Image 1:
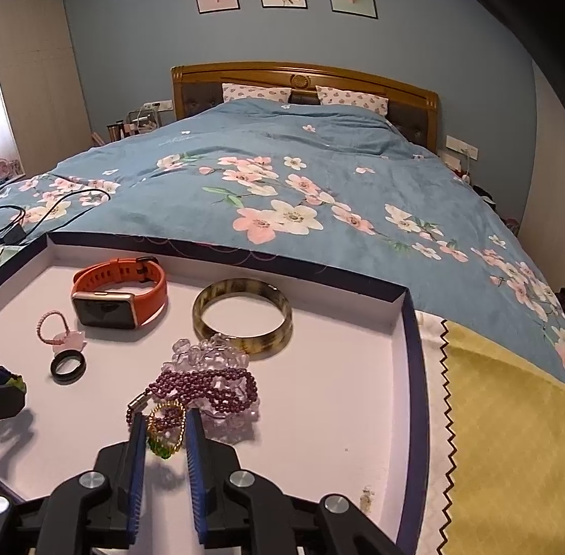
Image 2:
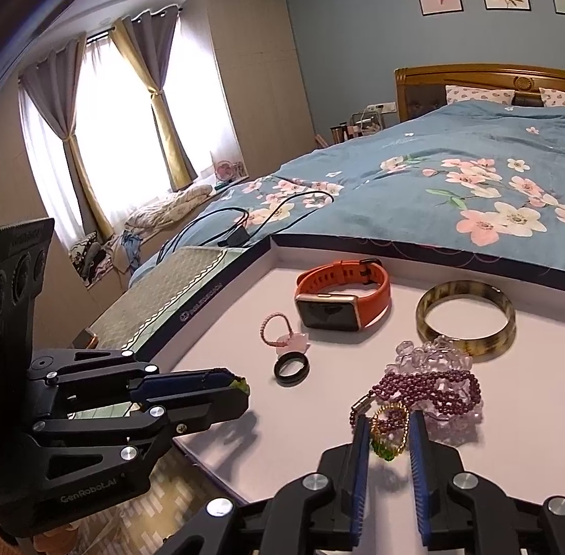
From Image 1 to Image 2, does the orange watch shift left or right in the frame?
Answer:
Right.
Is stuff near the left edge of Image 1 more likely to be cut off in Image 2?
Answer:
No.
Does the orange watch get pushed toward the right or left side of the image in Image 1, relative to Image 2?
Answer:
Left.
